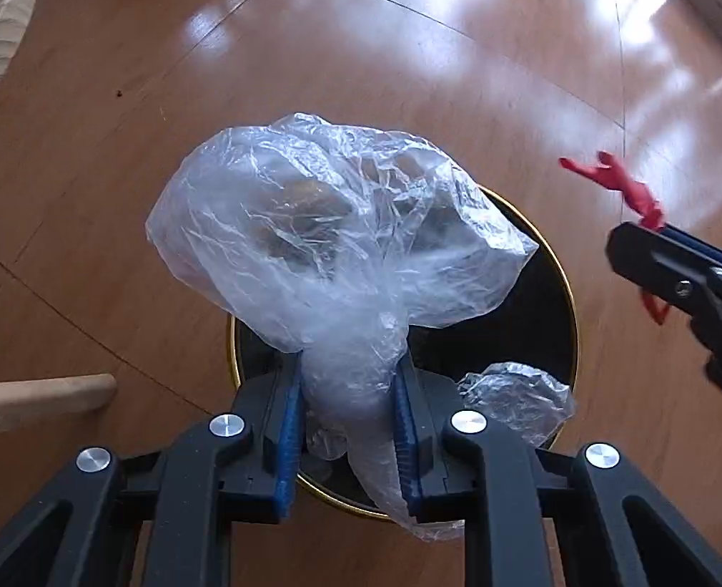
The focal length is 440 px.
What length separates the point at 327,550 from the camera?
0.454 meters

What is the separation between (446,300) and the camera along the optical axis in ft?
0.366

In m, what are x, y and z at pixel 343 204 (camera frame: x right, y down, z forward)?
(-0.004, -0.021, 0.104)

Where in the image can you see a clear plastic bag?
[332,234]

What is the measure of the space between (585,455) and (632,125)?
1001 mm

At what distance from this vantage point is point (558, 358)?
0.323 meters

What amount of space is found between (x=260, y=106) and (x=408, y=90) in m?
0.251

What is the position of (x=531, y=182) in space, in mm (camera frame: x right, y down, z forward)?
(284, -176, 670)

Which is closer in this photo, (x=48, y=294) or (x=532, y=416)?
(x=532, y=416)

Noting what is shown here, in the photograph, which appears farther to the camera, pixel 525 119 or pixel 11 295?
pixel 525 119

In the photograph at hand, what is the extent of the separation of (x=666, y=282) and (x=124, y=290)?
1.778 feet

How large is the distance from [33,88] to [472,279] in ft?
2.639

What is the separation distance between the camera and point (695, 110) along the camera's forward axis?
90.8cm

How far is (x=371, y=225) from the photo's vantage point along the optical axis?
0.106 metres

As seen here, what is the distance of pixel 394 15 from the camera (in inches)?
29.16

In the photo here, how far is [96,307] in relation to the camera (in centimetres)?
47.7

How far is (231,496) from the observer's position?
0.066 metres

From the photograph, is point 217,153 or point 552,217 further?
point 552,217
